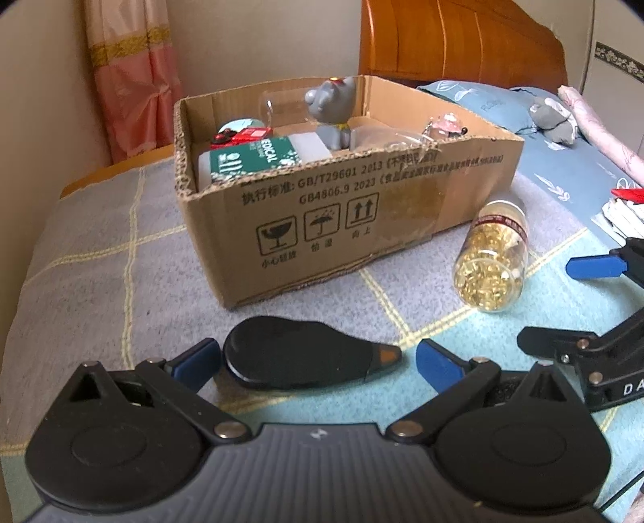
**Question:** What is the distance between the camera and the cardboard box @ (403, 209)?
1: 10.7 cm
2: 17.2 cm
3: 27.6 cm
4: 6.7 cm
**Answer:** 2

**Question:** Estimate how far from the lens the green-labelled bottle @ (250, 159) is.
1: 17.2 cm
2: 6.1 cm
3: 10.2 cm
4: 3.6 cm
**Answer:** 1

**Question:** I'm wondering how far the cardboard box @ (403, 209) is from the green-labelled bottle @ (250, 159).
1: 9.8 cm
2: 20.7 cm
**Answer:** 1

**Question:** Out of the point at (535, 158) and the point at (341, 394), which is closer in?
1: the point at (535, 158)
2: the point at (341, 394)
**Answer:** 2

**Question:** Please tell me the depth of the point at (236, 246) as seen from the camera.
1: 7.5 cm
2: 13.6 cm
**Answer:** 2

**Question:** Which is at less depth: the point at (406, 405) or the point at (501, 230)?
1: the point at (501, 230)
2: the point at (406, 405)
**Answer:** 2

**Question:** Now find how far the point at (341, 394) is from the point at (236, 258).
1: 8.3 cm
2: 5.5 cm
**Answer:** 1

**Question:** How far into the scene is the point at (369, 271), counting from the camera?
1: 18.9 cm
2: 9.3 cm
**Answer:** 1

